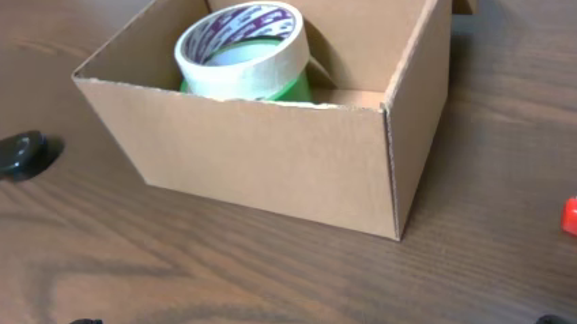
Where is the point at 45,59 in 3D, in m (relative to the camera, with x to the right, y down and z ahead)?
(-0.276, -0.116, 0.526)

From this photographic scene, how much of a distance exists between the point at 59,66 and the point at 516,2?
0.47m

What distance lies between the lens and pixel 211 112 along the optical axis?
22.6cm

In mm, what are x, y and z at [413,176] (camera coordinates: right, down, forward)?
(71, 8, 247)

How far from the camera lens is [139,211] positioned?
316 mm

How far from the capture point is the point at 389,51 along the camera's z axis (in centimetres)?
31.7

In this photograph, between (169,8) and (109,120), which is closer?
(109,120)

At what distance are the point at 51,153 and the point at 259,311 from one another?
25.7 cm

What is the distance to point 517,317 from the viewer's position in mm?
203

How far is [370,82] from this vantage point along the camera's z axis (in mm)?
343

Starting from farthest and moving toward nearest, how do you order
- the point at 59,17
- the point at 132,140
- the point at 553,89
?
the point at 59,17, the point at 553,89, the point at 132,140

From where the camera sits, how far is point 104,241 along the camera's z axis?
303mm

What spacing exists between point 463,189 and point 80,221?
264 mm

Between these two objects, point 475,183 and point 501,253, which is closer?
point 501,253

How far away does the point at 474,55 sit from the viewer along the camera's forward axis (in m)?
0.35

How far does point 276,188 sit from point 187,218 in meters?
0.08

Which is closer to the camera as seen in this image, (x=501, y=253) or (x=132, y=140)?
(x=501, y=253)

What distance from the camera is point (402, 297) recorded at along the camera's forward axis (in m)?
0.23

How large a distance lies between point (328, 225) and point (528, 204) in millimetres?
117

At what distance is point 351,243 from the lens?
25.6cm

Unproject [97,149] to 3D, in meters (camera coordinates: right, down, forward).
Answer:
(-0.159, -0.010, 0.379)

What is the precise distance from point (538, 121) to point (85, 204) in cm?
32.7

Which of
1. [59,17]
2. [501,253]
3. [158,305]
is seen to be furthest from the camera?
[59,17]
